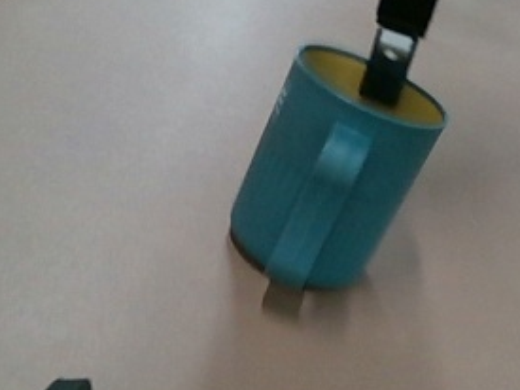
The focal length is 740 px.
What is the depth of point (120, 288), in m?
0.305
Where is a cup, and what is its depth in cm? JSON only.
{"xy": [335, 171], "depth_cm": 31.1}
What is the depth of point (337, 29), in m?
0.799
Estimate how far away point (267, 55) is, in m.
0.637
